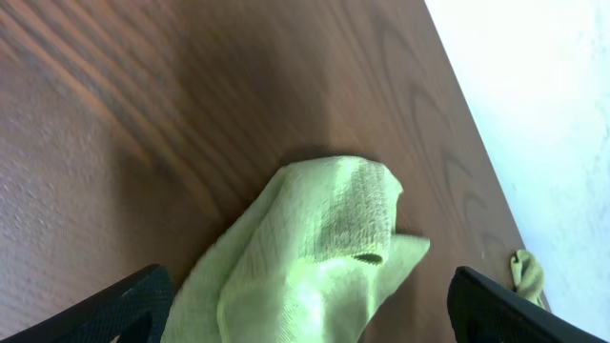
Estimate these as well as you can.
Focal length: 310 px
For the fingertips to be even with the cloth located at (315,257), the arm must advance 110 millimetres.
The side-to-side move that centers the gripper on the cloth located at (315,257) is 6 millimetres to the right.
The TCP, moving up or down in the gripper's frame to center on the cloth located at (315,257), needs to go 88 millimetres down.
